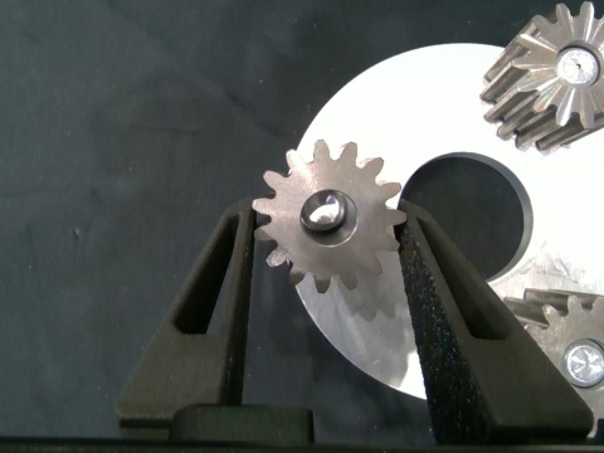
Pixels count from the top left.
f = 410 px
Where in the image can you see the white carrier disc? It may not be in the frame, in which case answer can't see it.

[593, 214]

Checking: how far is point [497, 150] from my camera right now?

~157 millimeters

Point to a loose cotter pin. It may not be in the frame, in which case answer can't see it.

can't see it

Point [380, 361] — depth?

~156 millimeters

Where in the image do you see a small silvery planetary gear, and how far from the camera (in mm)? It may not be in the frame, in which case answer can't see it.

[329, 244], 110 millimeters

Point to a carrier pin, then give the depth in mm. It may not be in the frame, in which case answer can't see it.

[326, 214], 121 millimeters

